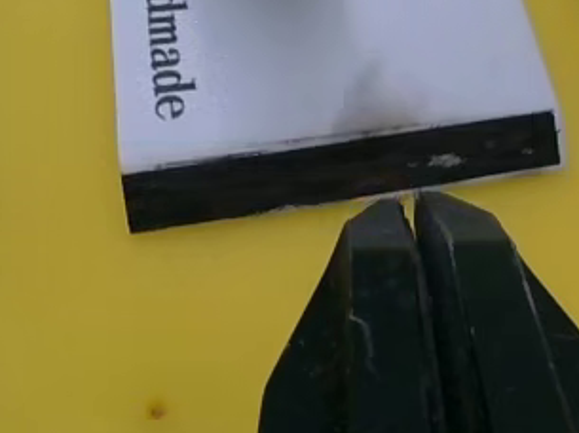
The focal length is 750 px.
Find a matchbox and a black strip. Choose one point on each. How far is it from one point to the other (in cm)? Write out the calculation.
Matchbox: pixel (323, 31), depth ~ 14.7 cm
Black strip: pixel (338, 171), depth ~ 13.7 cm
Offset in the image plane ~ 2.8 cm
Depth offset = 14.7 - 13.7 = 1.0 cm
Straight-line distance = sqrt(offset in the image plane**2 + depth offset**2) = sqrt(2.8**2 + 1.0**2) = 3.0 cm
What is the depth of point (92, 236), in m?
0.131
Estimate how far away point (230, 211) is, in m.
0.133
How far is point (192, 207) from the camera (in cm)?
13.3
